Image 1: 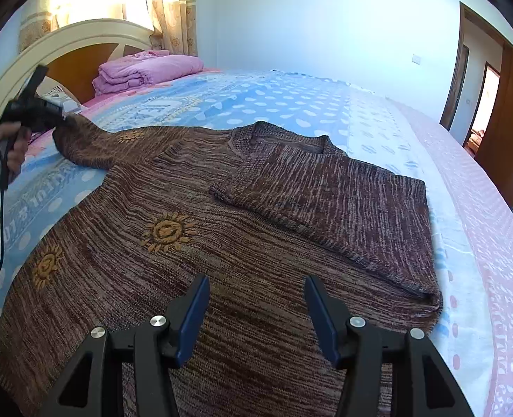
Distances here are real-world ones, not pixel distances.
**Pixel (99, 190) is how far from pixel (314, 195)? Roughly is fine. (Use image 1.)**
approx. 261 mm

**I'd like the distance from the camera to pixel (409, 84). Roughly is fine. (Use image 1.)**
approx. 1388 mm

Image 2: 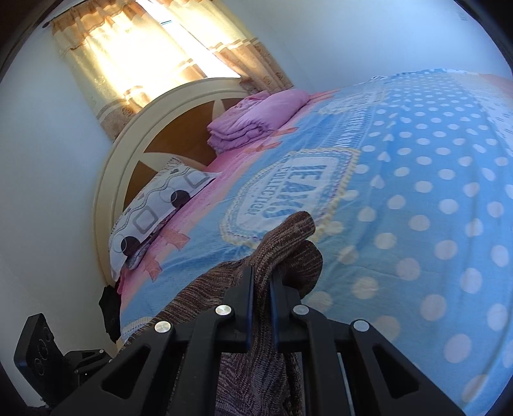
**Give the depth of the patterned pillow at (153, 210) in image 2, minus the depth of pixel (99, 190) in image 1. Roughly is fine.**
451 mm

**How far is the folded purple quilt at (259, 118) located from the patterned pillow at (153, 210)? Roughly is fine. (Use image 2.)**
approx. 623 mm

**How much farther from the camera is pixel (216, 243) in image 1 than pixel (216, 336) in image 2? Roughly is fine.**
105 mm

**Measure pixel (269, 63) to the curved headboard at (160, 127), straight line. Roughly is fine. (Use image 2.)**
approx. 1106 mm

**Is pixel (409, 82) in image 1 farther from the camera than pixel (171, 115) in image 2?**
yes

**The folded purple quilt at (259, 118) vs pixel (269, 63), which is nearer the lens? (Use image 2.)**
the folded purple quilt at (259, 118)

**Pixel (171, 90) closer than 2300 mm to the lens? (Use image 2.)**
yes

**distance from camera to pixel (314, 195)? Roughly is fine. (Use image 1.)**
approx. 213 mm

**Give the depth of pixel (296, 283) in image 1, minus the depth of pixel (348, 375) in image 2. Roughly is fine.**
98 mm

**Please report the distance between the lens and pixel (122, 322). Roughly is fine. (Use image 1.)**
approx. 111 mm

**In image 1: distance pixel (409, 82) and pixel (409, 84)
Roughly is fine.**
approx. 19 mm

